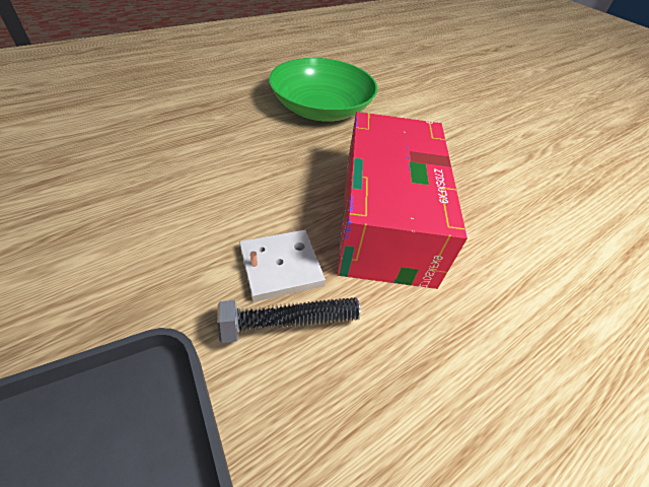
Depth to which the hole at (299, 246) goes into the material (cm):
0.8 cm
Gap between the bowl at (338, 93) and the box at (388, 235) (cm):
6.3 cm
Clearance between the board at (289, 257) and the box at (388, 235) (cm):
1.5 cm
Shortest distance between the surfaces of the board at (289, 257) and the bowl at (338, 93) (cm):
18.6 cm
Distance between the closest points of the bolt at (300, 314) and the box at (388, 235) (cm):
3.3 cm
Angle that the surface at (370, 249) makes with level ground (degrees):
90 deg
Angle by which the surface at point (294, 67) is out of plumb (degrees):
27 deg
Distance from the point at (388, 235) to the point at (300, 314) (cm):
9.5 cm
